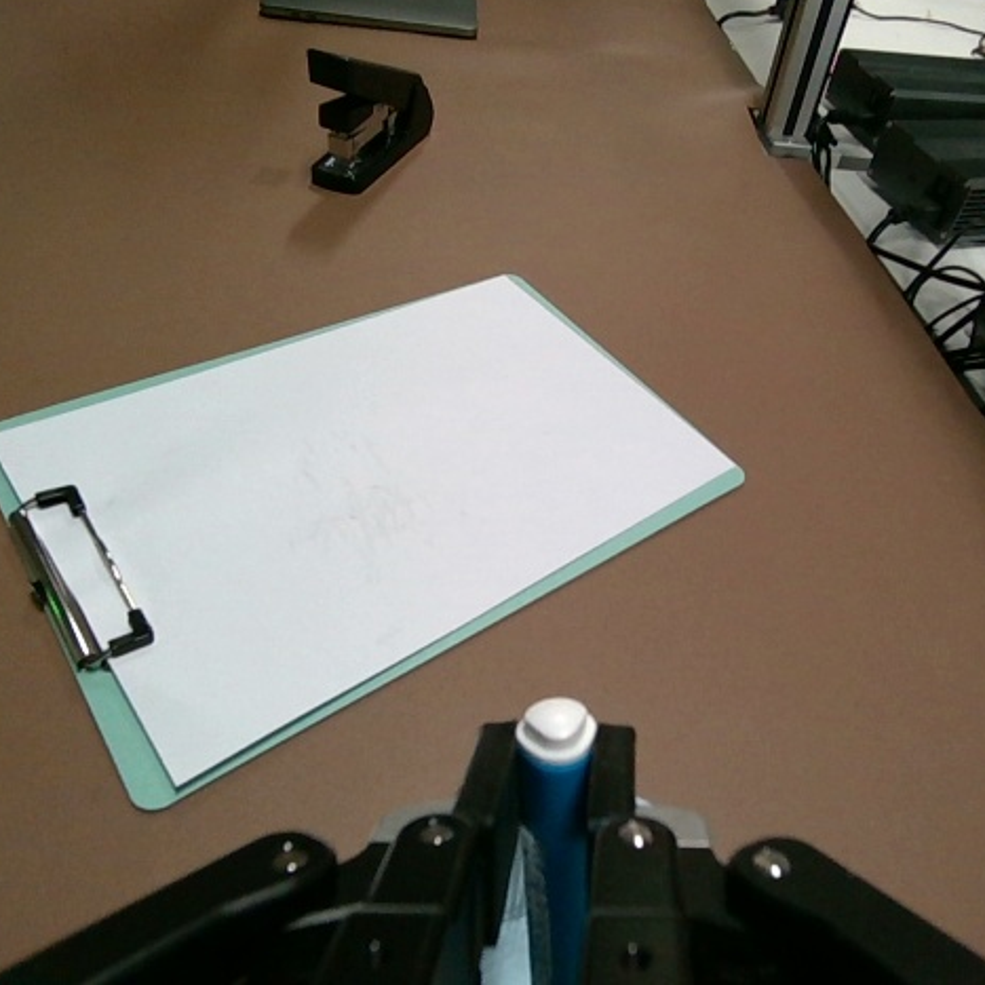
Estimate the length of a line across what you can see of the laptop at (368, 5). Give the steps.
Real size ≈ 22.0 cm
Opposite edges: (260, 5), (475, 5)
Size in pixels = 475 − 260 = 215 px
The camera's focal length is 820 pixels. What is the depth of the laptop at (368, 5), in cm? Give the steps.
Distance from the camera = focal length × real size ÷ size in pixels = 820 × 22.0 ÷ 215 = 83.9 cm
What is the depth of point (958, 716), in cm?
35.7
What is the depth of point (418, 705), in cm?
31.9
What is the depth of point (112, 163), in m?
0.56
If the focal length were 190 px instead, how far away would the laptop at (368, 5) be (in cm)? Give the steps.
Distance from the camera = focal length × real size ÷ size in pixels = 190 × 22.0 ÷ 215 = 19.4 cm
